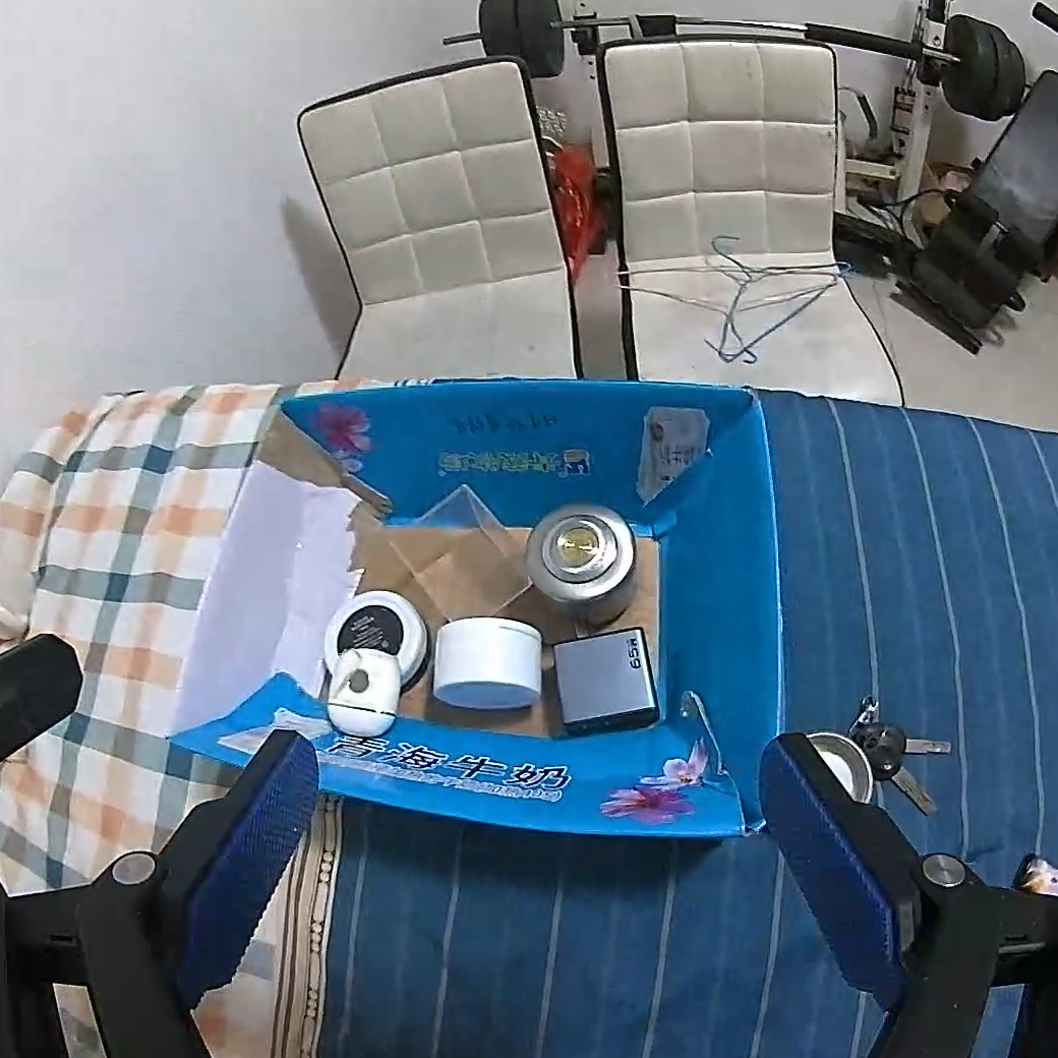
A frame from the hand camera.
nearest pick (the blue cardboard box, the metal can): blue cardboard box
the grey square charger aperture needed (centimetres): 5.8
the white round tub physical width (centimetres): 6.4
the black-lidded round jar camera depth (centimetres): 41.1
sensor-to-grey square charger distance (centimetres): 36.4
